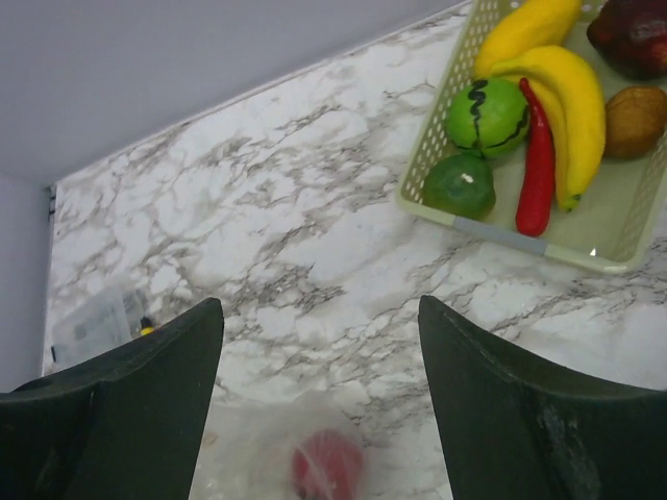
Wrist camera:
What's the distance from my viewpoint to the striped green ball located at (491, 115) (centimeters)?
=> 38.5 centimeters.
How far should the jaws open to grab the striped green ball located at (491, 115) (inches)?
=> 3.1 inches.
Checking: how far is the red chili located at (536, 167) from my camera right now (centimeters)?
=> 40.7 centimeters.
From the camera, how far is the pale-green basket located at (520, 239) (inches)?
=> 13.6 inches.
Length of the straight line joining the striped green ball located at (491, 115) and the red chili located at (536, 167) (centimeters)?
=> 7.3 centimeters.
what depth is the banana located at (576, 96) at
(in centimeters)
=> 36.6 centimeters.
